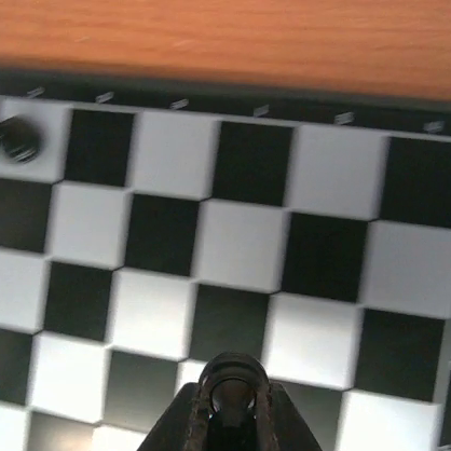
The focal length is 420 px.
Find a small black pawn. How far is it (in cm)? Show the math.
Position in the image: (22, 140)
Endpoints: (10, 119), (30, 159)
Apparent size = √((30 − 10)² + (159 − 119)²) = 45 px
Physical size ≈ 1.7 cm
Depth = focal length × physical size ÷ apparent size = 420 × 1.7 ÷ 45 = 15.9 cm
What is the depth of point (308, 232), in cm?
15.8
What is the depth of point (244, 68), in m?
0.18
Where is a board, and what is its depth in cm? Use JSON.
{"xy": [312, 232], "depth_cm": 15.7}
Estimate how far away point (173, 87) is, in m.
0.17
